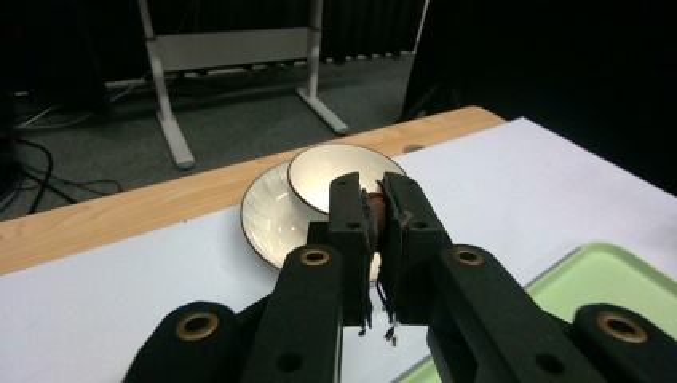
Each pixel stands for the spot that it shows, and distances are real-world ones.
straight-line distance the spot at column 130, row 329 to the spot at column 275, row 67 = 2236mm.
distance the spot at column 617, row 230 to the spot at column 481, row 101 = 1136mm.
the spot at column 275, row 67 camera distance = 2283mm.
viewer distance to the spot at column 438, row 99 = 1599mm.
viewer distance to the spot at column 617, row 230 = 422mm.
